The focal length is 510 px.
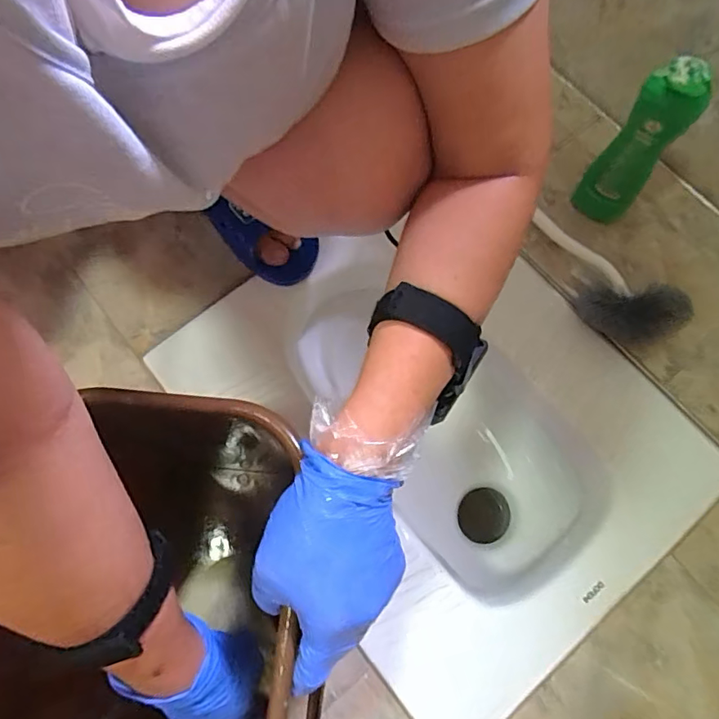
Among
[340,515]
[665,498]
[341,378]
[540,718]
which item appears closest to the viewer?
[340,515]

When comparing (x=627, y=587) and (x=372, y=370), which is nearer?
(x=372, y=370)

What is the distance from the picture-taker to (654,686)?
469 mm

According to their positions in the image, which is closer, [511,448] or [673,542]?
[673,542]

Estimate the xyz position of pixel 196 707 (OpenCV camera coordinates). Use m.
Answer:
(-0.109, 0.233, 0.341)

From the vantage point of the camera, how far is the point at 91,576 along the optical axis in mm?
234

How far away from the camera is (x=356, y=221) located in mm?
336

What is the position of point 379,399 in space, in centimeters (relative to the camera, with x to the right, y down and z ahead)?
(1.1, 2.3, 28.3)

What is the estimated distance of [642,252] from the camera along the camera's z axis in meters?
0.638

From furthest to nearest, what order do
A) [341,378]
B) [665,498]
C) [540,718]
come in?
[341,378], [665,498], [540,718]

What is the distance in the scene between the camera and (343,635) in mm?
269

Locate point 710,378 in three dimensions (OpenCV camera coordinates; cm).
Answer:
(41.3, 2.3, 58.4)

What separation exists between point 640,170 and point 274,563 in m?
0.568

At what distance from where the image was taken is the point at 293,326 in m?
0.614

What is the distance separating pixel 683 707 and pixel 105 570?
0.529 meters

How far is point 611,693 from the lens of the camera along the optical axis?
470 mm

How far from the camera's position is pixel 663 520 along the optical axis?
51.3cm

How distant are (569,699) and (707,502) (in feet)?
0.796

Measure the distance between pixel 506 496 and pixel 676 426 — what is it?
0.812 feet

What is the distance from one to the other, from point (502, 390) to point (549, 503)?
0.202 metres

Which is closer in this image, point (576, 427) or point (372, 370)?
point (372, 370)

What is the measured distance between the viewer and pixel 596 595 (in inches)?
19.44

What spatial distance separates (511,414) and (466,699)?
0.344 meters
